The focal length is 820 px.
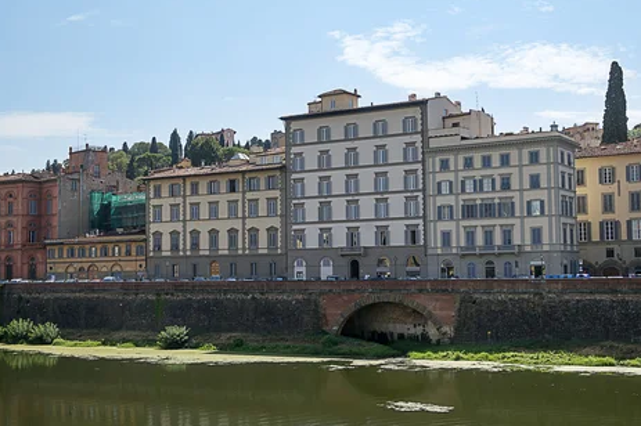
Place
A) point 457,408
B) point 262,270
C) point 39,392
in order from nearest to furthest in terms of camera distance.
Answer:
point 457,408 → point 39,392 → point 262,270

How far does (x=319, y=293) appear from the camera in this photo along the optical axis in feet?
181

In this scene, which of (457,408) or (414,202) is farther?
(414,202)

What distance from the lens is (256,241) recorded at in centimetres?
6939

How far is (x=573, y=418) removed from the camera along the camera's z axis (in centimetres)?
3161

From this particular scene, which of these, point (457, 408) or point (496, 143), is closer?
point (457, 408)

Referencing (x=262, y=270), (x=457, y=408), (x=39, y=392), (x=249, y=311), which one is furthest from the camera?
(x=262, y=270)

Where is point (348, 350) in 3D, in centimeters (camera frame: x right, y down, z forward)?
(172, 853, 5087)

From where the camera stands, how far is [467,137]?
61470mm

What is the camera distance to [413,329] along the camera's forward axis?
5313 centimetres

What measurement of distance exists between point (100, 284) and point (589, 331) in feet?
124

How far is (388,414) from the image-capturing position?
33654 millimetres

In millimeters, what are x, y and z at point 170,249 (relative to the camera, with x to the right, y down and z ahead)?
(-13247, 3256, 73595)

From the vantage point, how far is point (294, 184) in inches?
2661

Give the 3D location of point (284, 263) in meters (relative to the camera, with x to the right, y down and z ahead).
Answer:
(-2.96, 4.18, 68.16)

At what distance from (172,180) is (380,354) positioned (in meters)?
31.8

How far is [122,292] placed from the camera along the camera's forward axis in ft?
210

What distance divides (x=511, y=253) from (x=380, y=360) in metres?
15.5

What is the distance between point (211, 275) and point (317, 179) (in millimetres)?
13255

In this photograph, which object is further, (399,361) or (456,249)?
(456,249)

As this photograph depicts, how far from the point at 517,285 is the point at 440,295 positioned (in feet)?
16.1

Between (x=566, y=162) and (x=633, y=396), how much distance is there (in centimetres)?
2733

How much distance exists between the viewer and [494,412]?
33163 mm
